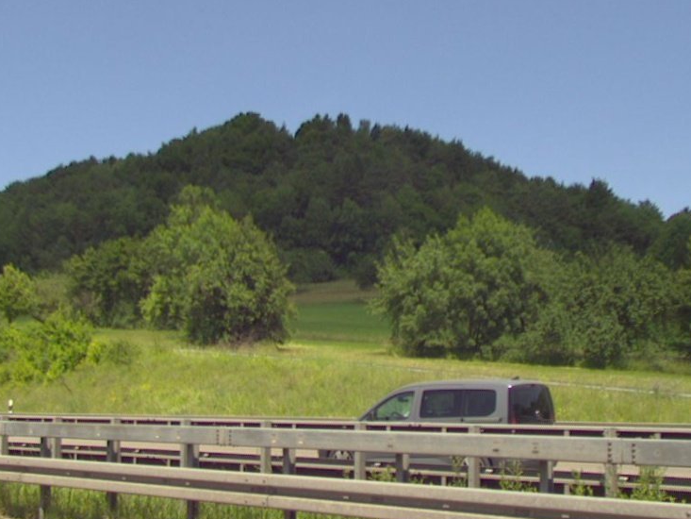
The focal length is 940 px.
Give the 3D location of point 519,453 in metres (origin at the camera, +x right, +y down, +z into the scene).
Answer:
(1.32, 1.43, 7.13)

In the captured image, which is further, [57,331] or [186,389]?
[57,331]

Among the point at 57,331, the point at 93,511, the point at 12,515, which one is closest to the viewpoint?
the point at 93,511

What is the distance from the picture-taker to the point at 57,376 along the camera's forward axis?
172ft

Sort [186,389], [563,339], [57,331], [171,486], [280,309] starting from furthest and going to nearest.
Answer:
[280,309] → [563,339] → [57,331] → [186,389] → [171,486]

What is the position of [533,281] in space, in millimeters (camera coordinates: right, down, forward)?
(13543, 1696, 69957)

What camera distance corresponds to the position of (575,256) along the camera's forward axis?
65.5m

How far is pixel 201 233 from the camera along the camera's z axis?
245 feet

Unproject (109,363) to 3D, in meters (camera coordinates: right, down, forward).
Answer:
(-13.01, 5.55, 50.84)

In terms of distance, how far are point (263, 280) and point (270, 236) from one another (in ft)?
13.7

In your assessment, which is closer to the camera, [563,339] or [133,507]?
[133,507]

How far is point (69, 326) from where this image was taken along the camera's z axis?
56.2 metres

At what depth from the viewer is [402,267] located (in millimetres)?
69333

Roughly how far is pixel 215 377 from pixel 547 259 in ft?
130

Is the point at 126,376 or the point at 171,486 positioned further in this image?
the point at 126,376

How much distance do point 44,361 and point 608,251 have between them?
38090mm

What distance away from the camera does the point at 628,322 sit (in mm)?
66580

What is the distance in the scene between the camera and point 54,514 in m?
11.0

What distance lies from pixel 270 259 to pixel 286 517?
62.0 metres

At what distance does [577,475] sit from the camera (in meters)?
7.95

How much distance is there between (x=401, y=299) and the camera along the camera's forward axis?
68406mm

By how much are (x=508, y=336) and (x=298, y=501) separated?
6020 cm

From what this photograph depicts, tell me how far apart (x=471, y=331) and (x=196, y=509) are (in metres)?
59.3
